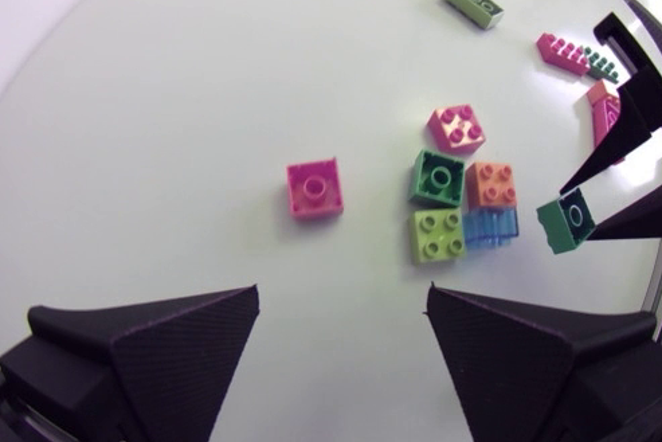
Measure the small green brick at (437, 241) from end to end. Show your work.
Physical span ≈ 3.0 cm
Endpoints: (433, 210), (440, 259)
Span in pixels = √((440 - 433)² + (259 - 210)²) = 49 px
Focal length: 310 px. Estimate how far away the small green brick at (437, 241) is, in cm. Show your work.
Distance from the camera = focal length · physical span / span in pixels = 310 · 3.0 / 49 = 19.0 cm
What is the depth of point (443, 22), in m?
0.248
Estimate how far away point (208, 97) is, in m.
0.220
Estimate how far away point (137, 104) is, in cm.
21.9
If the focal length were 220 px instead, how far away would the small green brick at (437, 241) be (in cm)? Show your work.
Distance from the camera = focal length · physical span / span in pixels = 220 · 3.0 / 49 = 13.5 cm
